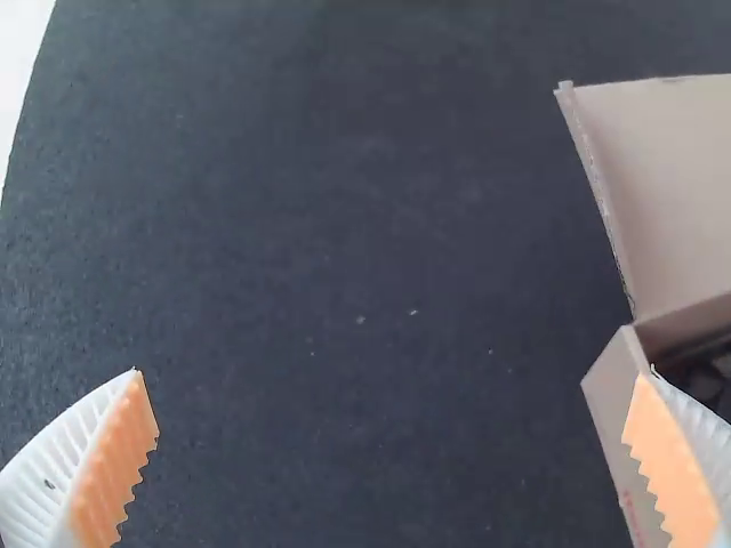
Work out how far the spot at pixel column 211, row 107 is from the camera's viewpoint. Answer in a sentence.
From the viewpoint of this photo, the spot at pixel column 211, row 107 is 0.473 m away.

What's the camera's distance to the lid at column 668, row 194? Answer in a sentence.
The distance from the camera to the lid at column 668, row 194 is 0.294 m.

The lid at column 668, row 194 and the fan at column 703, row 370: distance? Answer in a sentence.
A straight line from the lid at column 668, row 194 to the fan at column 703, row 370 would be 0.126 m long.

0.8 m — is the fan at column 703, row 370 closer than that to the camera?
yes

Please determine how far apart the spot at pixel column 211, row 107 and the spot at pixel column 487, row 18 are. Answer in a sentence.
The estimated distance from the spot at pixel column 487, row 18 to the spot at pixel column 211, row 107 is 0.256 m.

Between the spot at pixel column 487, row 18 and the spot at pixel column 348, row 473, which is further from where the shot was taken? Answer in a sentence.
Between the spot at pixel column 348, row 473 and the spot at pixel column 487, row 18, the object deeper in the scene is the spot at pixel column 487, row 18.

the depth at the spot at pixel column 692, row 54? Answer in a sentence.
The distance from the camera to the spot at pixel column 692, row 54 is 0.507 m.

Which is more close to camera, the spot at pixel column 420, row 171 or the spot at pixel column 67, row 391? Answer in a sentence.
From the camera's viewpoint, the closer of the spot at pixel column 420, row 171 and the spot at pixel column 67, row 391 is the spot at pixel column 67, row 391.

